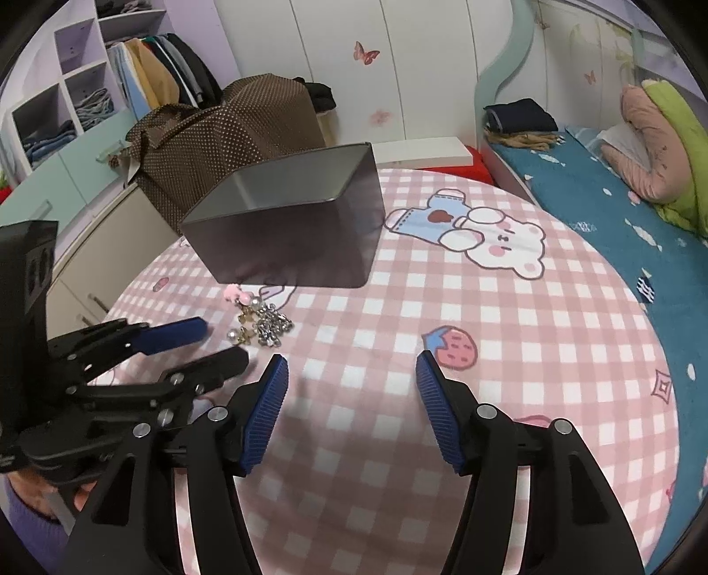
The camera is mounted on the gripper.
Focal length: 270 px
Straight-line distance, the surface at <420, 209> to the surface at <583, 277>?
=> 5.9 in
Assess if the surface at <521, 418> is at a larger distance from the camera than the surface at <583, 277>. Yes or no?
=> No
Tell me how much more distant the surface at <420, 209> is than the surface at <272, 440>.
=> 4.0 in
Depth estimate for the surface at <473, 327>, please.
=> 5.7 in
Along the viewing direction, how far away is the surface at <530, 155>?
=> 32.7 in
